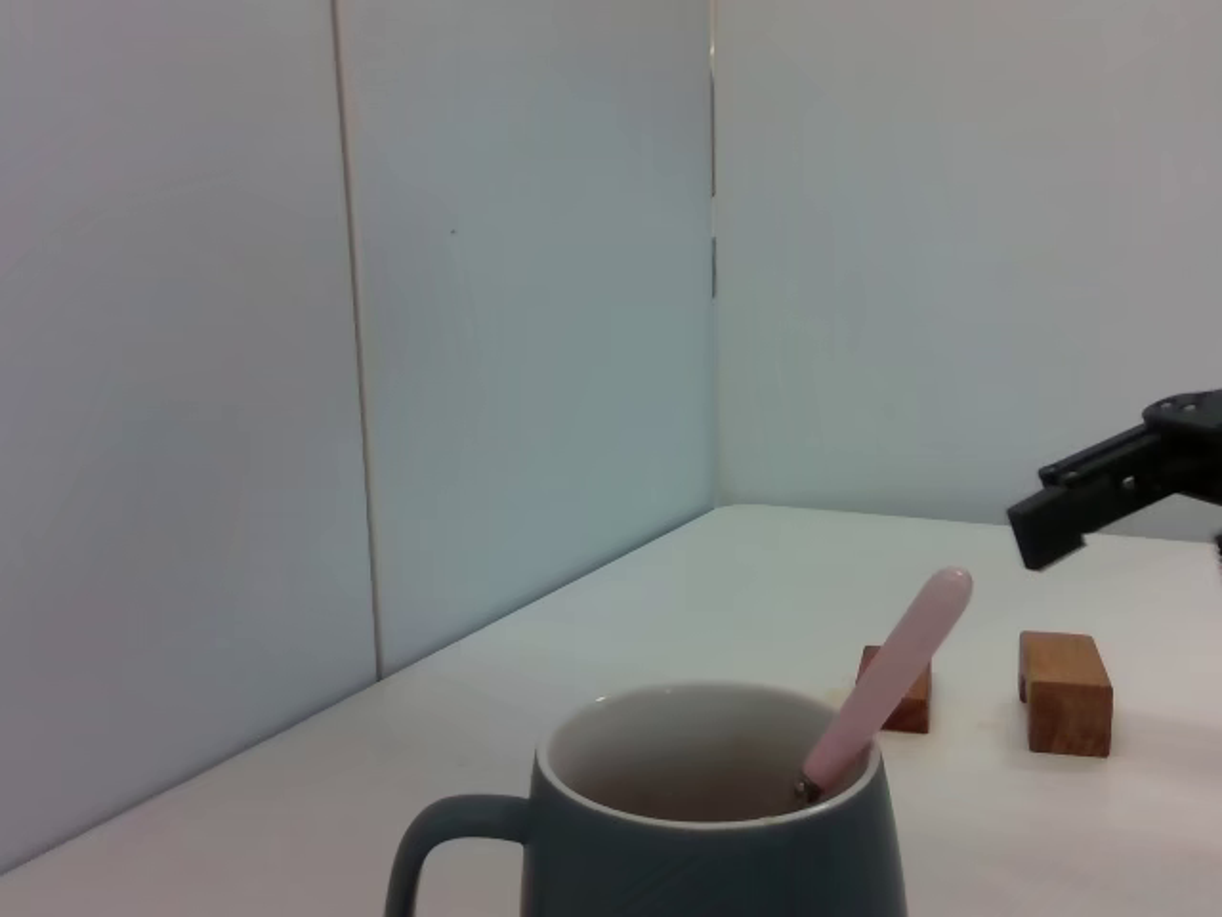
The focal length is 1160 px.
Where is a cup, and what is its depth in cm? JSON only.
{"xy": [713, 845], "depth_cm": 23.1}
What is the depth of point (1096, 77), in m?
0.725
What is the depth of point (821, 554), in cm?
73.4
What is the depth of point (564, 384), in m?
0.680
